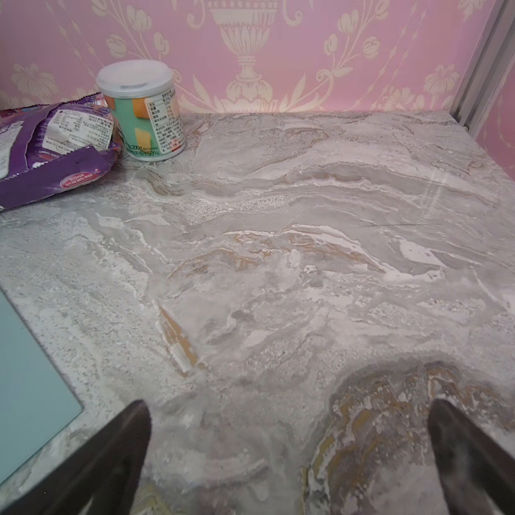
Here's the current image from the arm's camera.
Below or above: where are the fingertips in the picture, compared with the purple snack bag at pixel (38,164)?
below
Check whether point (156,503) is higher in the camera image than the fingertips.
no
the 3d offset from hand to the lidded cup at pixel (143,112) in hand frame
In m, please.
0.14 m to the left, 0.08 m up, 0.23 m forward
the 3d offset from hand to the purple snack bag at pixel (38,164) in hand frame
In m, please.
0.21 m to the left, 0.04 m up, 0.18 m forward
